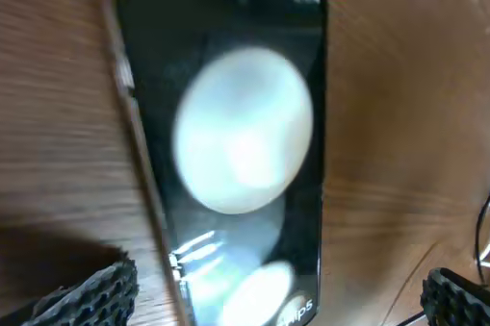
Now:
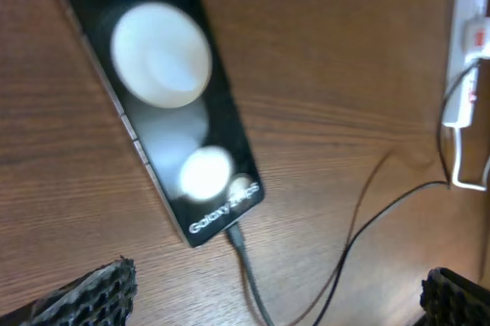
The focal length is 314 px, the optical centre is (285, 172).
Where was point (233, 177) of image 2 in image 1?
[289, 298]
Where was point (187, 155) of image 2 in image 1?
[240, 279]
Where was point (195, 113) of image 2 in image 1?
[268, 217]
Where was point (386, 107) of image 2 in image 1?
[453, 188]
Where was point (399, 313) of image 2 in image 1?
out of view
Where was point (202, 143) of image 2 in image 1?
[265, 260]
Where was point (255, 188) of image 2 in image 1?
[309, 306]
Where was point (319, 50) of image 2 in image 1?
[418, 123]
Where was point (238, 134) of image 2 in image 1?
[311, 240]
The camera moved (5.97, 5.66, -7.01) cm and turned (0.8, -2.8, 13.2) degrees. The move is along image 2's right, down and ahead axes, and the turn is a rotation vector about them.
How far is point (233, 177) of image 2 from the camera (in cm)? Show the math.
In image 1: (289, 298)
Lens distortion: small
Without the rotation = (289, 298) rotated by (-0.8, 2.8, -13.2) degrees = (334, 298)
Shift in y = 298 − 177 = 121 px
Pixels from centre = 298 − 172 = 126 px
Depth = (focal length × move down − pixels from centre × move ahead) / shift = (314 × 5.66 − 126 × (-7.01)) / 121 = (1777.24 − (-883.26)) / 121 = 2660.5 / 121 = 22.0 cm
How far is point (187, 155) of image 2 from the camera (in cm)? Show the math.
In image 1: (240, 279)
Lens distortion: small
Without the rotation = (240, 279) rotated by (-0.8, 2.8, -13.2) degrees = (281, 289)
Shift in y = 289 − 155 = 134 px
Pixels from centre = 289 − 172 = 117 px
Depth = (focal length × move down − pixels from centre × move ahead) / shift = (314 × 5.66 − 117 × (-7.01)) / 134 = (1777.24 − (-820.17)) / 134 = 2597.41 / 134 = 19.4 cm
